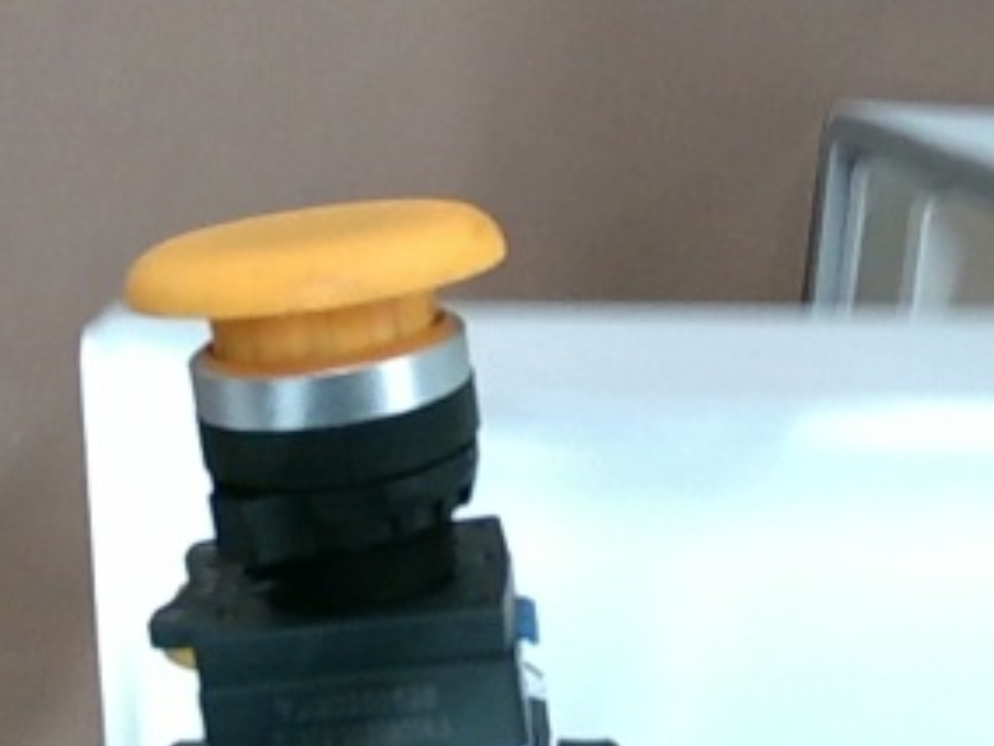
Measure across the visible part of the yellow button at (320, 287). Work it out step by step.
Actual size ≈ 3.6 cm
Opposite edges: (158, 315), (503, 257)
Size in pixels = √((503 - 158)² + (315 - 257)²) = 350 px
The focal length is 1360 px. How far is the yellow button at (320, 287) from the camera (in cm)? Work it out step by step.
Distance from the camera = focal length · actual size / size in pixels = 1360 · 3.6 / 350 = 14.0 cm
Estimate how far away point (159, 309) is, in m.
0.14
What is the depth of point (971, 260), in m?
0.34
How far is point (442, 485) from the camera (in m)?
0.14
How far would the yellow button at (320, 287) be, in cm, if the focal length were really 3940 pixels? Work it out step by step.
Distance from the camera = focal length · actual size / size in pixels = 3940 · 3.6 / 350 = 40.5 cm
